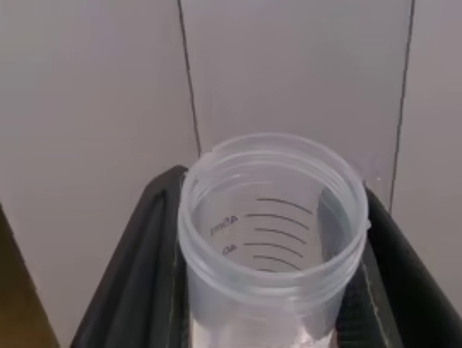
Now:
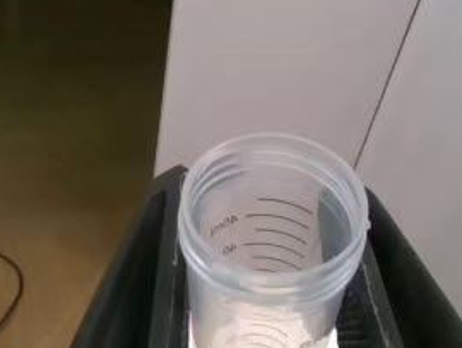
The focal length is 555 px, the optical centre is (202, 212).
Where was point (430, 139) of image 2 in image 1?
[248, 134]
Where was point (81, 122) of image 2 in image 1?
out of view
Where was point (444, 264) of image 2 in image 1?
hidden
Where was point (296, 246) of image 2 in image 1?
moved
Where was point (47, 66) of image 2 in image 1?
out of view
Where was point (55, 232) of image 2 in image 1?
out of view
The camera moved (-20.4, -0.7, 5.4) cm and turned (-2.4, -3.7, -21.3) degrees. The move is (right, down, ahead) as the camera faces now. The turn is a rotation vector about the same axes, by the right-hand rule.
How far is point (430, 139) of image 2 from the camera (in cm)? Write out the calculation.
In image 1: (248, 134)
Lens distortion: small
Without the rotation = (248, 134) rotated by (2.4, 3.7, 21.3) degrees = (314, 139)
Shift in x = 314 − 430 = -116 px
Pixels from centre = 314 − 202 = 112 px
Depth = (focal length × move right − pixels from centre × move ahead) / shift = (555 × (-20.4) − 112 × 5.4) / (-116) = (-11322 − 604.8) / (-116) = -11926.8 / (-116) = 102.8 cm
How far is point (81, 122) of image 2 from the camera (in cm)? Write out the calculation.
In image 1: out of view, so can't triangulate
Depth by eye ≈ 191.1 cm
